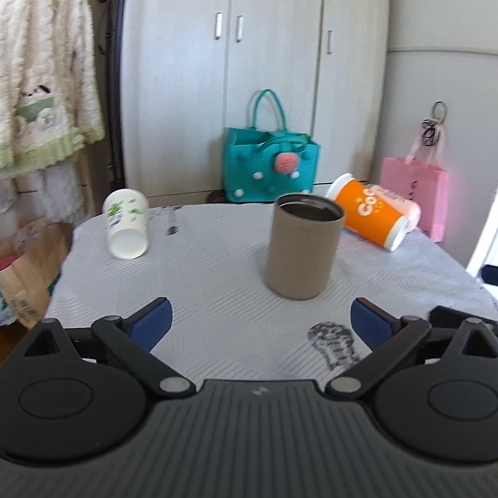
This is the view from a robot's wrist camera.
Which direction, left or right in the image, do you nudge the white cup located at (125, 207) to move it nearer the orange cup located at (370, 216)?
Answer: Right.
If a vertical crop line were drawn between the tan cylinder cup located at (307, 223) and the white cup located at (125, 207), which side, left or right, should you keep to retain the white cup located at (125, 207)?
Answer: Left.
